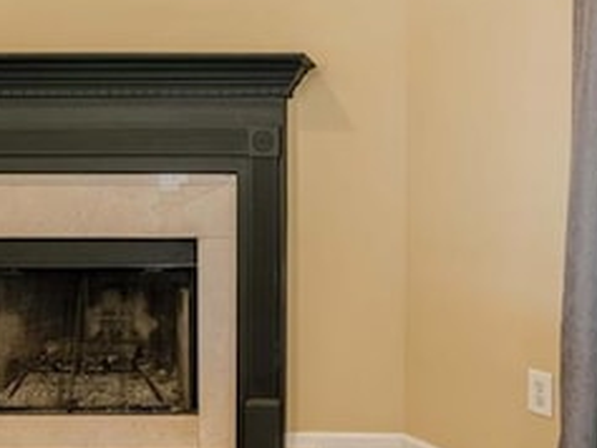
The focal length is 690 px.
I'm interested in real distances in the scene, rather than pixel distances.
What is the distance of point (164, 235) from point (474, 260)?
3.19 feet

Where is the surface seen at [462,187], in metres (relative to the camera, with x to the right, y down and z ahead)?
(0.49, -0.11, 2.00)

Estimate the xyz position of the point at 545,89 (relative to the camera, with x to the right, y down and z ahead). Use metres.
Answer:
(0.65, -0.35, 1.72)

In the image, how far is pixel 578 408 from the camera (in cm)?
149

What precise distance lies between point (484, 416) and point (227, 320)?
2.75 ft

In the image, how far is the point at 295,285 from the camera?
2.31m

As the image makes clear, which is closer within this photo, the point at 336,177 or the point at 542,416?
the point at 542,416

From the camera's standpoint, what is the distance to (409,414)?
2273 millimetres

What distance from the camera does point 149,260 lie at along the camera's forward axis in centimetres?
232

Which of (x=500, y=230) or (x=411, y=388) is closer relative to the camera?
(x=500, y=230)

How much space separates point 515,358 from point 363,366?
563 millimetres

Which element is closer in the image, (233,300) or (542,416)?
(542,416)

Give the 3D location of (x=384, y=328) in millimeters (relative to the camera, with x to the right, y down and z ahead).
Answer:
(294, 332, 2283)

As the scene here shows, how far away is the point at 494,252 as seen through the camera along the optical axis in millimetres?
1917

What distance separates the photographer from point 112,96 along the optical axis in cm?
220

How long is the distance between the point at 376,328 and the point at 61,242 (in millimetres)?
1042

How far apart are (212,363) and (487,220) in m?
0.98

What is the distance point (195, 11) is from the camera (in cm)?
225

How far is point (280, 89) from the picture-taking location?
2.12 meters

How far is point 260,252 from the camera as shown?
2209 millimetres

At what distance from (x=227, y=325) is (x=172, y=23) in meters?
0.99
